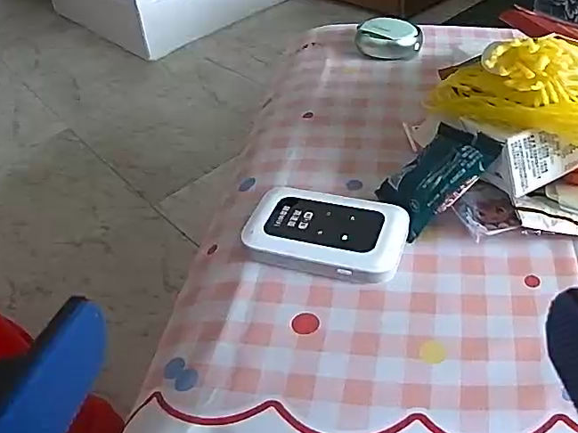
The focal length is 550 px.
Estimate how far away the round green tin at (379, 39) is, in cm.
54.2
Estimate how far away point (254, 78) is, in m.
1.421
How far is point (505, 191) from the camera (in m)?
0.326
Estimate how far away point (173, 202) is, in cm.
105.0
